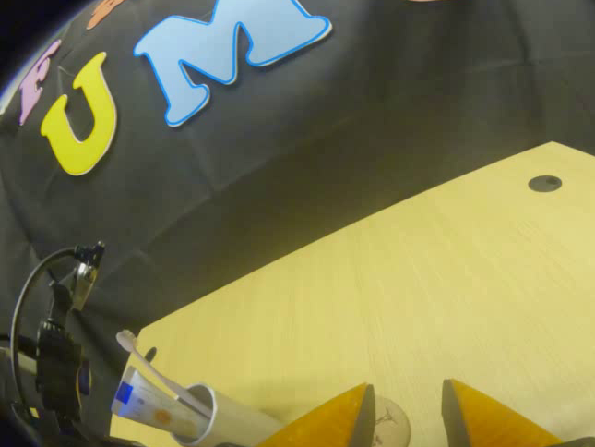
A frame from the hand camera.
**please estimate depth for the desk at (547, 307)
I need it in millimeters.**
184 mm from the camera.

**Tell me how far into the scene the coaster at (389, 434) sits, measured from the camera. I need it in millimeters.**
Looks like 164 mm.

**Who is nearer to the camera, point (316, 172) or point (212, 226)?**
Point (316, 172) is the nearer one.

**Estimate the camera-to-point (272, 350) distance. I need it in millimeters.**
Depth: 371 mm.

